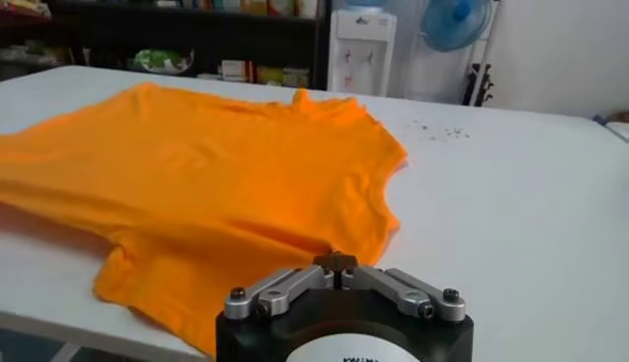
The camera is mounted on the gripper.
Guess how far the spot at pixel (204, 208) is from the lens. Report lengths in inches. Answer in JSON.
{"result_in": 13.0}
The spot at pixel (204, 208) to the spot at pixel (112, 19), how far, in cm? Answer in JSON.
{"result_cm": 227.3}
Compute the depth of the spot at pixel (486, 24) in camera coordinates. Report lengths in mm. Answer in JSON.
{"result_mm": 1364}
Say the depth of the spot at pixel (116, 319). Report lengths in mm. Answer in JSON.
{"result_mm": 229}
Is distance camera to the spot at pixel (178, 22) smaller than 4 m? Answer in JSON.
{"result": true}
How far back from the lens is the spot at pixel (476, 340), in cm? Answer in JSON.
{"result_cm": 22.7}
